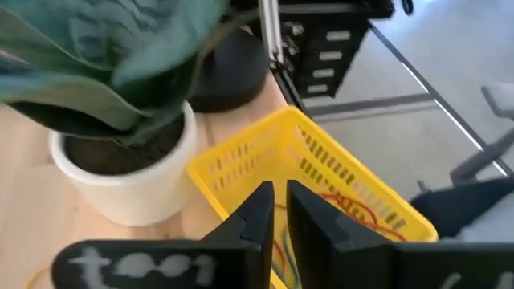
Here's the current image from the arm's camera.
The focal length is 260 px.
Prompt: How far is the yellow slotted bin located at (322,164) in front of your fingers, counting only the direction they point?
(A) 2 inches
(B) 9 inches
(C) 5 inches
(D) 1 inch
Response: C

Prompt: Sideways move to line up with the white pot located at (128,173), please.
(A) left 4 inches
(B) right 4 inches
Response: A

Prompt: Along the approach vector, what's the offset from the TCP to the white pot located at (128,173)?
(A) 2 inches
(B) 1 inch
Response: A

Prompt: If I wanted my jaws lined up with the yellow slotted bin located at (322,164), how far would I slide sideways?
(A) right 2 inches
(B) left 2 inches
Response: A

